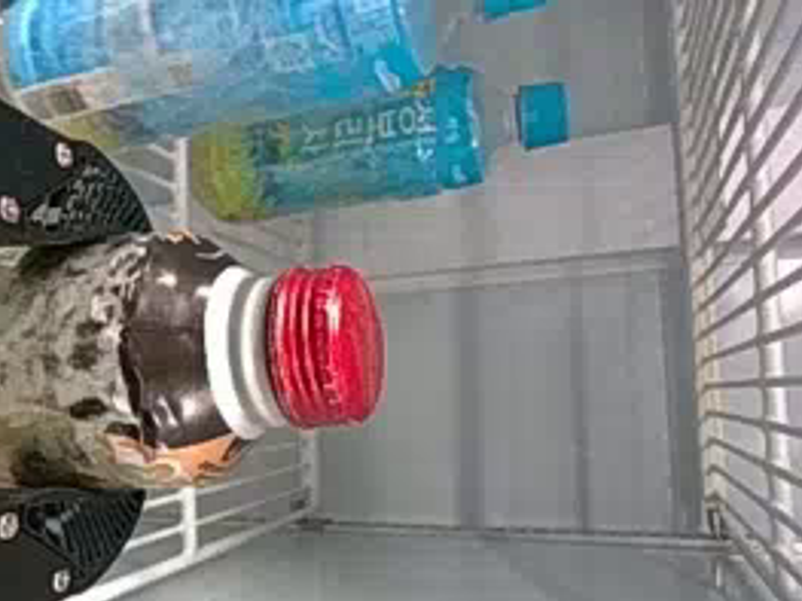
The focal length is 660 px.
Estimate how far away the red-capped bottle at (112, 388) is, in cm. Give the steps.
Physical size ≈ 5.5 cm
Edges: (112, 236), (112, 486)
Size in pixels = 486 - 236 = 250 px
Depth = focal length × physical size / size in pixels = 660 × 5.5 / 250 = 14.5 cm
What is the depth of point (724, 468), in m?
0.409
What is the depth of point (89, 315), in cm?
13.5
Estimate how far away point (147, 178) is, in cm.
35.5
